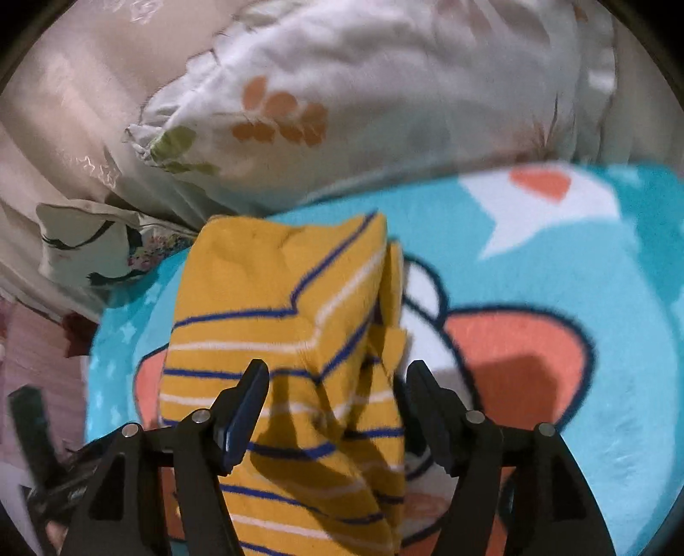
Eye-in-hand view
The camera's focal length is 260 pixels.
Straight-line distance, the surface at x=237, y=171 to the floral pillow @ x=384, y=98?
~6.2 inches

Depth-wise, which is further back, the floral pillow @ x=384, y=98 or the surface at x=473, y=427?
the floral pillow @ x=384, y=98

Which is nearest the camera out of the surface at x=134, y=291 and the surface at x=218, y=171?
the surface at x=218, y=171

Is the surface at x=272, y=459 or the surface at x=160, y=436 the nearer one?
the surface at x=160, y=436

